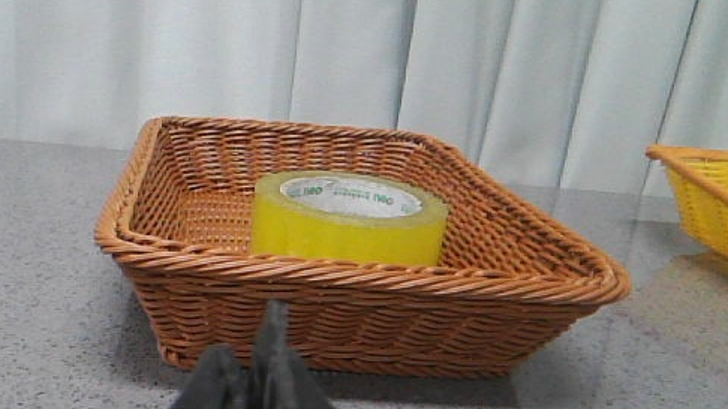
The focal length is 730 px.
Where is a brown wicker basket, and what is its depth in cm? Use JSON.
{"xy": [226, 300], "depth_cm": 31.3}
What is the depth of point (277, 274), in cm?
29.8
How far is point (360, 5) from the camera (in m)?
0.740
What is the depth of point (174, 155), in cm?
59.6
